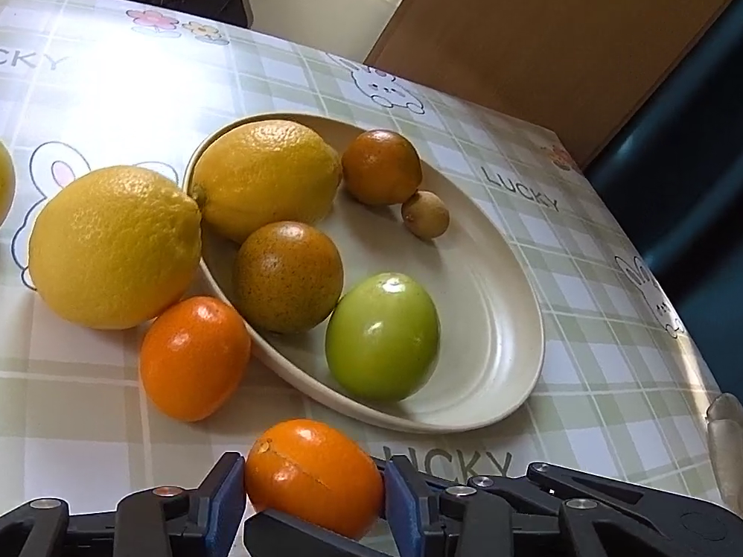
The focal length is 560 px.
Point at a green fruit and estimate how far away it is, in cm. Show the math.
Location: (383, 331)
Endpoints: (382, 273), (382, 400)
Apparent size = 400 − 273 = 127 px
Real size ≈ 4.7 cm
Depth = focal length × real size / apparent size = 560 × 4.7 / 127 = 20.7 cm
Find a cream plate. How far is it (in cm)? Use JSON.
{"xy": [490, 321], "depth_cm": 29.0}
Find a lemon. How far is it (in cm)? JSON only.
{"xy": [114, 243], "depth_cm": 15.8}
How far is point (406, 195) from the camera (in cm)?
29.3
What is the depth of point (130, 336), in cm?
20.0
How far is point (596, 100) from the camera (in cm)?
57.8
